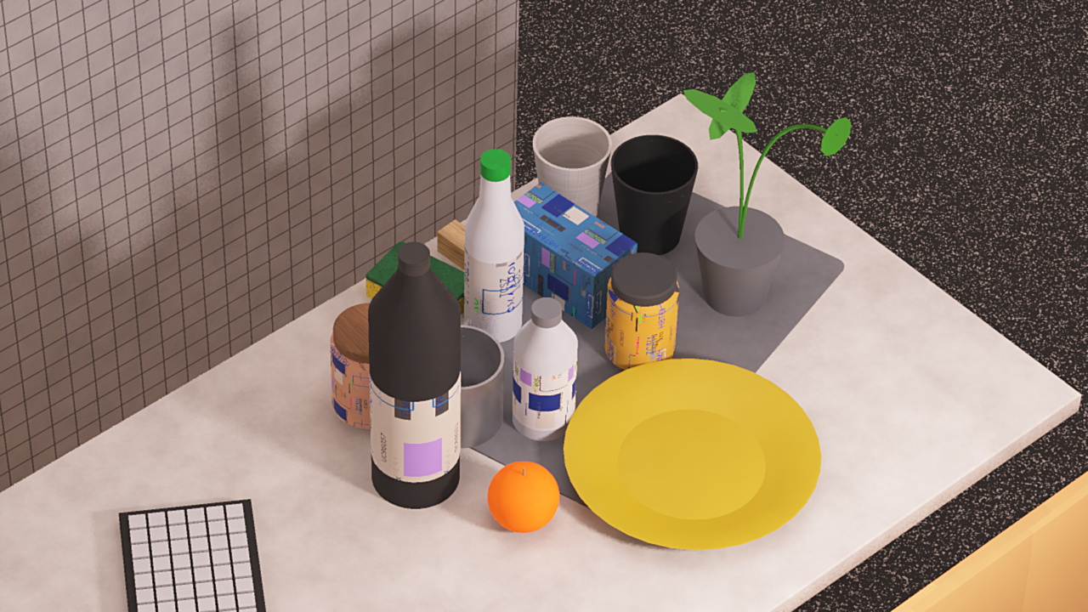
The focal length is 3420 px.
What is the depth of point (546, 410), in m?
3.40
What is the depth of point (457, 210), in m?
4.16
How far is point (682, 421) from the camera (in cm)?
345.1
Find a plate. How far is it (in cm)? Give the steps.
Pixel: (692, 454)
Edge pixels: (564, 454), (820, 454)
Apparent span = 820 − 564 = 256 px
Physical span ≈ 25.5 cm
Distance = focal length × physical span ÷ apparent span = 3420 × 25.5 ÷ 256 = 340.7 cm
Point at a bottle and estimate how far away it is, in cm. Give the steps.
Pixel: (494, 252)
Edge pixels: (465, 244), (523, 246)
Apparent span = √((523 − 465)² + (246 − 244)²) = 58 px
Physical span ≈ 5.8 cm
Distance = focal length × physical span ÷ apparent span = 3420 × 5.8 ÷ 58 = 342.0 cm
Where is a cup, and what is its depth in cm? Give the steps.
Pixel: (653, 189)
Edge pixels: (635, 241), (661, 135)
Apparent span = √((661 − 635)² + (241 − 135)²) = 109 px
Physical span ≈ 11.6 cm
Distance = focal length × physical span ÷ apparent span = 3420 × 11.6 ÷ 109 = 364.0 cm
